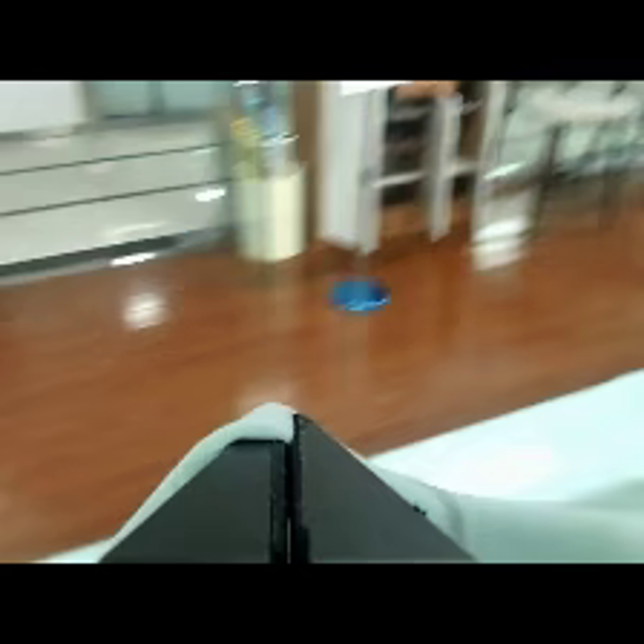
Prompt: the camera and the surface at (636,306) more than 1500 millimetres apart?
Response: yep

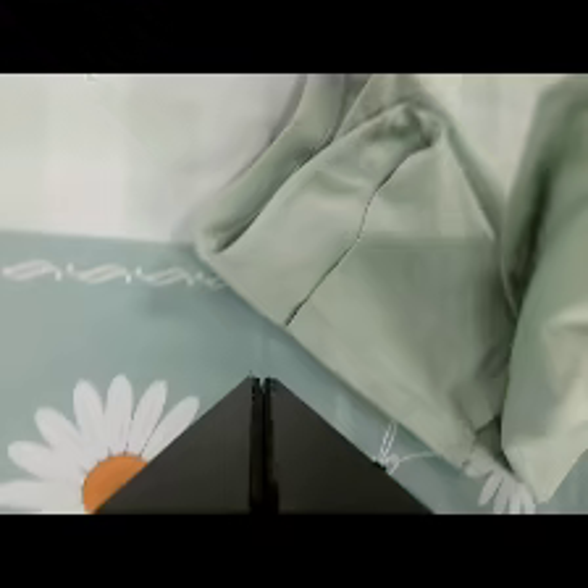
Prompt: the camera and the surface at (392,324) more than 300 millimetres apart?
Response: yep

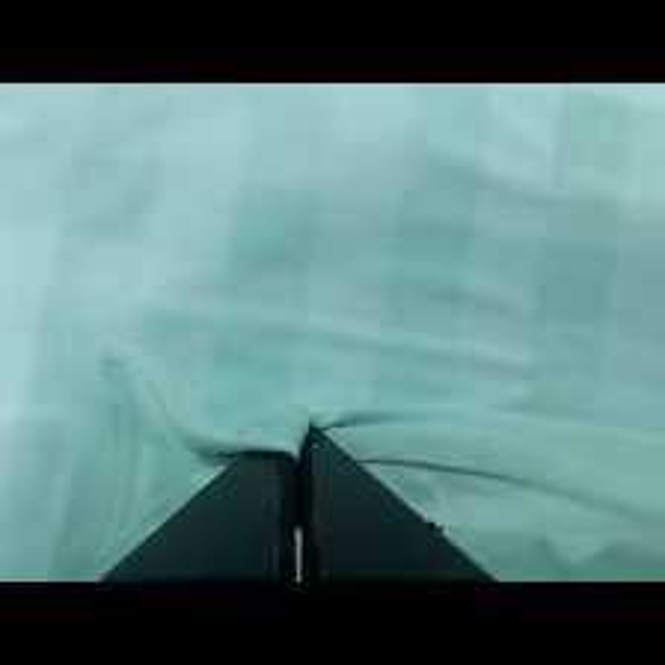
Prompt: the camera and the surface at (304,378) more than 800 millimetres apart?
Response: nope

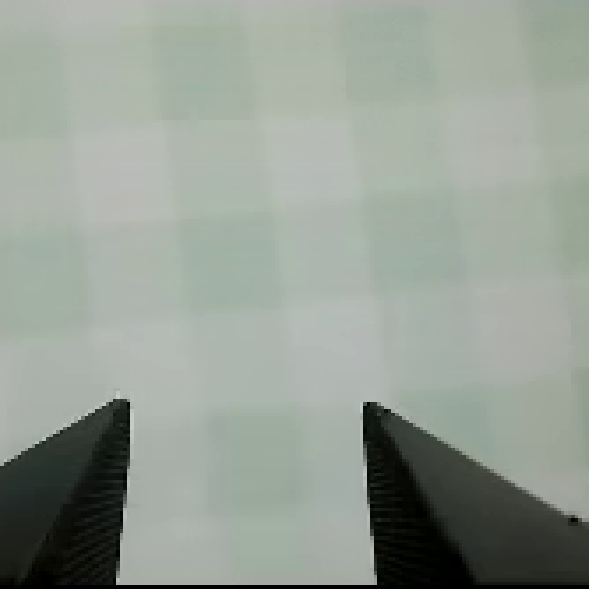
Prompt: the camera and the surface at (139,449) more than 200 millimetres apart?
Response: yep

